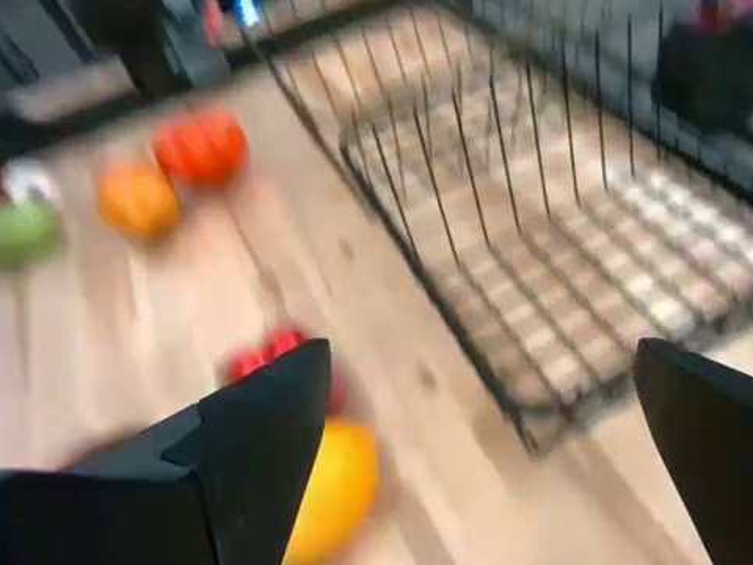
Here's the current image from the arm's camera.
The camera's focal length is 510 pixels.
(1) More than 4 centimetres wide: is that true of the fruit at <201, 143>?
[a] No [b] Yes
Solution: b
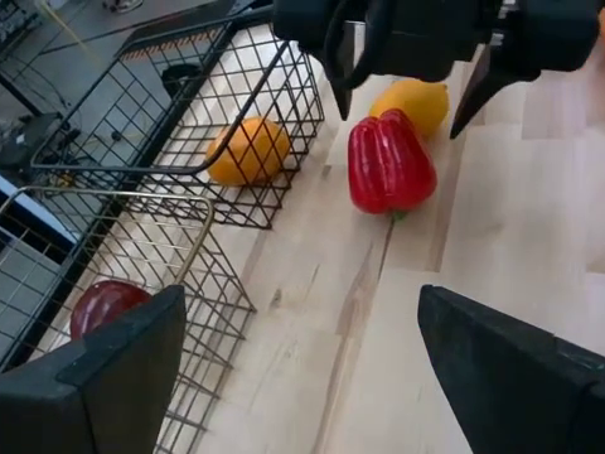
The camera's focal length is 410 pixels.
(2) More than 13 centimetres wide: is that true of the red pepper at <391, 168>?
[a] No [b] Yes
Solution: a
